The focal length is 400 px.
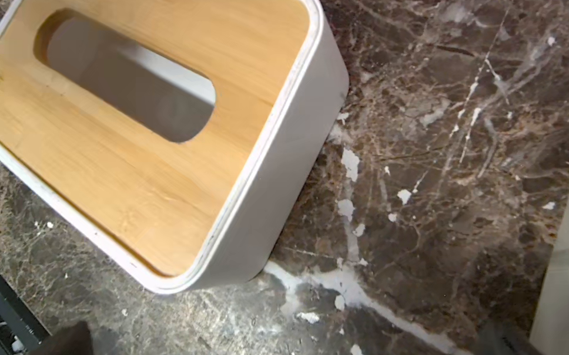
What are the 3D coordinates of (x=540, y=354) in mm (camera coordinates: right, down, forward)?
(52, 33, 87)

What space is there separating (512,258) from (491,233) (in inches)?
0.44

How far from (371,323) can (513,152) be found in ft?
0.30

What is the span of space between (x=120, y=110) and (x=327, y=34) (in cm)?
9.5

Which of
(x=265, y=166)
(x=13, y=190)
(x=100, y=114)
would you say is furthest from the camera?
(x=13, y=190)

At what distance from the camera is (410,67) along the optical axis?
191mm

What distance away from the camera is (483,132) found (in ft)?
0.58

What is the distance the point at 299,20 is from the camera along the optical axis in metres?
0.15

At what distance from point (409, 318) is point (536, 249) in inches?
2.24

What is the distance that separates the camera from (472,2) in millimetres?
186

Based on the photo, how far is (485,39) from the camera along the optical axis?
0.596ft

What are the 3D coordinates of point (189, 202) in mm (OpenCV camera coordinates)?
(-36, 8, 151)

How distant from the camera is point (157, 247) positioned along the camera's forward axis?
152 mm

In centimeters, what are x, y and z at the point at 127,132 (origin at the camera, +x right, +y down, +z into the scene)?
(-6.7, -1.8, 16.6)

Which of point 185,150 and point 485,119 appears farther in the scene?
point 485,119

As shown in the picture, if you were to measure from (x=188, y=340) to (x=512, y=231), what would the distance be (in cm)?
15.5

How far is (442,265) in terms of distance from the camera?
0.17m

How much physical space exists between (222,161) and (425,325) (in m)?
0.10

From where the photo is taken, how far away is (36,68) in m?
0.19

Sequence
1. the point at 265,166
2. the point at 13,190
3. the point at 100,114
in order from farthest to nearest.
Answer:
the point at 13,190 > the point at 100,114 > the point at 265,166

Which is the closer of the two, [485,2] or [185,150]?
[185,150]

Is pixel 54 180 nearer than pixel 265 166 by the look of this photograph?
No

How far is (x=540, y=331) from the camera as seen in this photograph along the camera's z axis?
146mm
